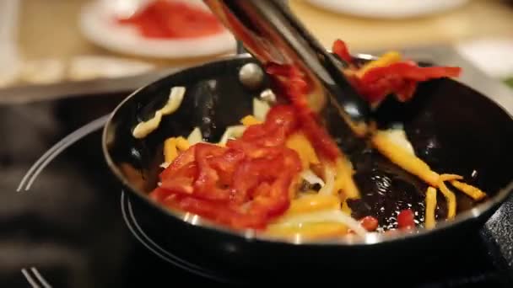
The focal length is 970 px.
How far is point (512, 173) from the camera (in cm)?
51.1
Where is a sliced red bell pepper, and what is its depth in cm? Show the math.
Pixel: (236, 174)
Edge pixels: (159, 201), (294, 151)
Size in pixels = sqrt((294 - 159)^2 + (201 - 151)^2) = 144 px
True size: about 7.5 cm
Depth = focal length * true size / size in pixels = 970 * 7.5 / 144 = 50.5 cm
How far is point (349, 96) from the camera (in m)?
0.496
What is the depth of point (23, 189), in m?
0.563
